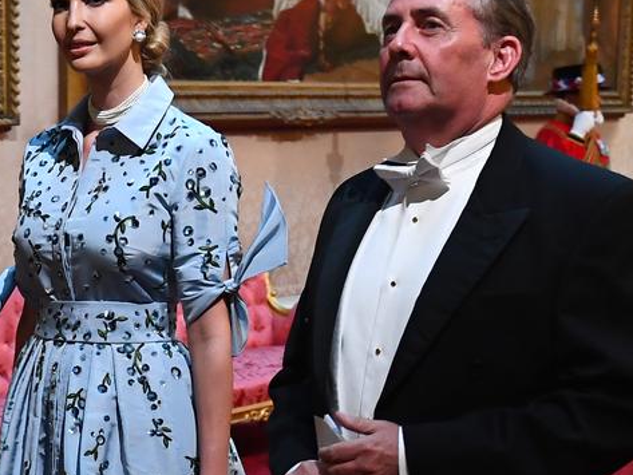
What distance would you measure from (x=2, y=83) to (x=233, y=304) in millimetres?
3887

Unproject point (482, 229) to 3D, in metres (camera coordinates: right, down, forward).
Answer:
(0.24, -0.01, 2.14)

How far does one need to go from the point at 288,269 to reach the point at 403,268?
20.7ft

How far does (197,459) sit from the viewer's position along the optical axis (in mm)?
2812

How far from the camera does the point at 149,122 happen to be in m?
2.82

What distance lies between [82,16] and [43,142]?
358mm

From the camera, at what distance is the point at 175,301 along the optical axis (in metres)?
2.85

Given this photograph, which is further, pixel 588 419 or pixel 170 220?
pixel 170 220

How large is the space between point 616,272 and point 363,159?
6.53 m

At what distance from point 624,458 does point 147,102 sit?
1.21 metres

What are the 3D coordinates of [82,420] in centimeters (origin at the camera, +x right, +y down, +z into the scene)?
(-43, 34, 277)

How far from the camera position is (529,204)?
7.07 ft

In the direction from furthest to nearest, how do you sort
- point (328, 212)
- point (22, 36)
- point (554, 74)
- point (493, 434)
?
point (554, 74) → point (22, 36) → point (328, 212) → point (493, 434)

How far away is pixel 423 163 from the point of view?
86.5 inches

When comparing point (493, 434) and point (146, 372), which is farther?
point (146, 372)

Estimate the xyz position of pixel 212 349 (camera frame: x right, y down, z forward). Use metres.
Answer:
(-0.19, 0.21, 2.77)

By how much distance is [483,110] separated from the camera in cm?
222

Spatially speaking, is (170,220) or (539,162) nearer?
(539,162)

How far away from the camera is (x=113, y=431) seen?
277 centimetres

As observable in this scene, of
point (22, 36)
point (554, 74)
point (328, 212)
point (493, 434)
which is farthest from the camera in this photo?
point (554, 74)

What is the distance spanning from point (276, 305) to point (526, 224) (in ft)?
18.3

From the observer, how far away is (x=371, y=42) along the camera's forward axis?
8425 millimetres

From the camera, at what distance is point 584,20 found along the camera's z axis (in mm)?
10126
